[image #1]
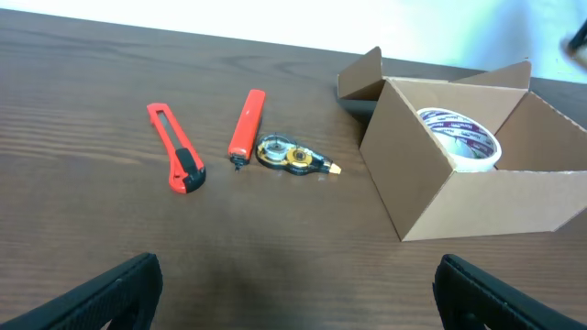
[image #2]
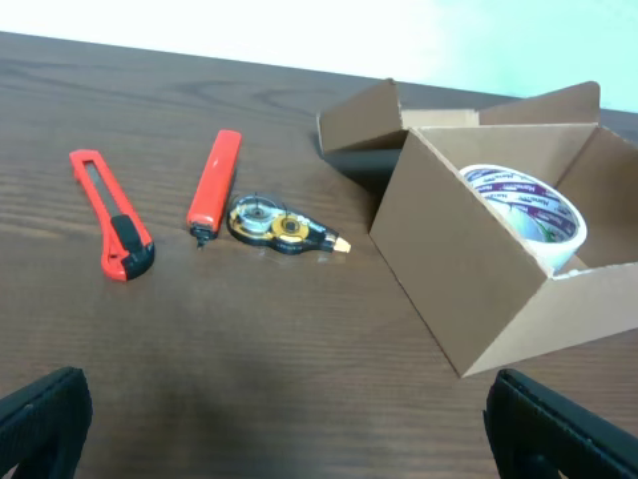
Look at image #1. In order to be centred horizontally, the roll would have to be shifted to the left.
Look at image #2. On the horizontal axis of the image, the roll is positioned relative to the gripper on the right.
